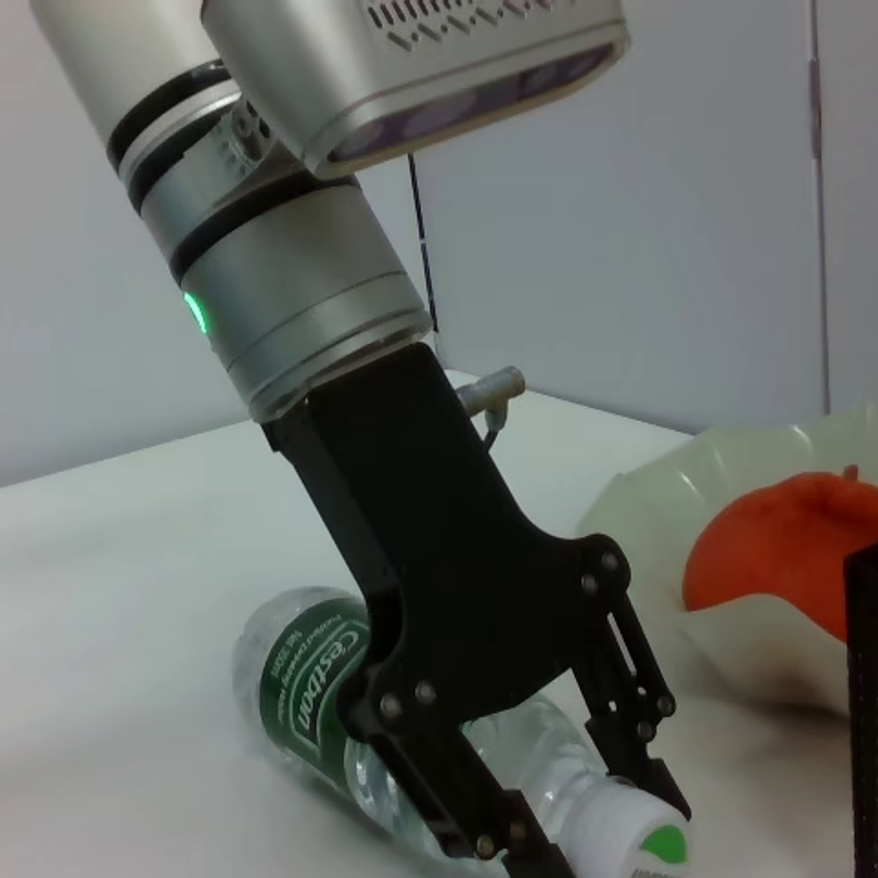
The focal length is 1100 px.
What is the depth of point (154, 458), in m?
0.816
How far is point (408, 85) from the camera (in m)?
0.202
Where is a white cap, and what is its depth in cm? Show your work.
Position in the image: (621, 833)
Endpoints: (562, 828), (686, 828)
Span in the image = 686 - 562 = 124 px
Physical span ≈ 3.0 cm
Depth = focal length * physical span / span in the image = 1100 * 3.0 / 124 = 26.6 cm
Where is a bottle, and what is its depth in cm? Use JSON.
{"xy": [302, 641], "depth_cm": 36.8}
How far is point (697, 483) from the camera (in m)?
0.487
